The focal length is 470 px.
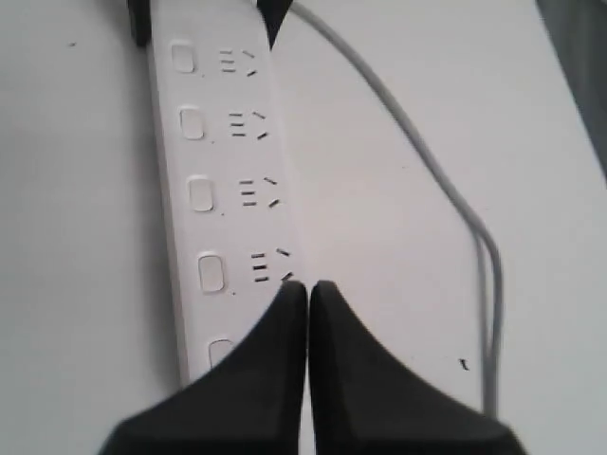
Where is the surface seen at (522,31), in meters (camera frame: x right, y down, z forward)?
(0.212, -0.171, 0.456)

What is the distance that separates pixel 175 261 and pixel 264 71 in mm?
127

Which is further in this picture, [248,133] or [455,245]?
[455,245]

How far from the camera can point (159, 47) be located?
26.3 cm

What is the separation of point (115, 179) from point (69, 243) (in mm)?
42

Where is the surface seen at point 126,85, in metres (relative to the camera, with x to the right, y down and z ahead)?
(-0.105, -0.073, 0.280)

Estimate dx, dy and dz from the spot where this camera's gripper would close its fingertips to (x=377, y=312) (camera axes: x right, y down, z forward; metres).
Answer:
(0.045, 0.032, 0.174)

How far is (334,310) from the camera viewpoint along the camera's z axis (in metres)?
0.099

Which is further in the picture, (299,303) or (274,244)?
(274,244)

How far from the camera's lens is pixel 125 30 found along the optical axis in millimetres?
292

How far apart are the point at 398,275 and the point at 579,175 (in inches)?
8.81

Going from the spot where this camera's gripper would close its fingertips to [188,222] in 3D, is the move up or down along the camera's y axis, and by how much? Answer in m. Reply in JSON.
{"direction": "up", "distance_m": 0.027}

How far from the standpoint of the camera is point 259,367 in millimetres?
75

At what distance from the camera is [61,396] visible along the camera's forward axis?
0.714ft

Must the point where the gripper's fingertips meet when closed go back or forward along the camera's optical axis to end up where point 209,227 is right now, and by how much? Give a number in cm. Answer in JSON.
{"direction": "forward", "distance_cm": 12.1}

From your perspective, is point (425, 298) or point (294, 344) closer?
point (294, 344)

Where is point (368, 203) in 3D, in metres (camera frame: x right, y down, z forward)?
(0.045, -0.004, 0.319)

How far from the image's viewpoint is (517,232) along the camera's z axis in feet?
1.194

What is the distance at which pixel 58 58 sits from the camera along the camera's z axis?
0.885ft

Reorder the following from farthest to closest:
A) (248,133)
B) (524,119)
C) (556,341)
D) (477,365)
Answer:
(524,119), (556,341), (477,365), (248,133)

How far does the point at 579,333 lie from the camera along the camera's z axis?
0.355m

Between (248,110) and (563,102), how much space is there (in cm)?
33.1

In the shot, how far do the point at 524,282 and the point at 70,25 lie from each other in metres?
0.350

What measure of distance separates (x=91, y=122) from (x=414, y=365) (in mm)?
240

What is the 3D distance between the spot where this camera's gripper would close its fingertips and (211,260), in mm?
125

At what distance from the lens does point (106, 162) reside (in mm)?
261

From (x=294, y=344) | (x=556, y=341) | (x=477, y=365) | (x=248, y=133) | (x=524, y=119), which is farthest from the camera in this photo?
(x=524, y=119)
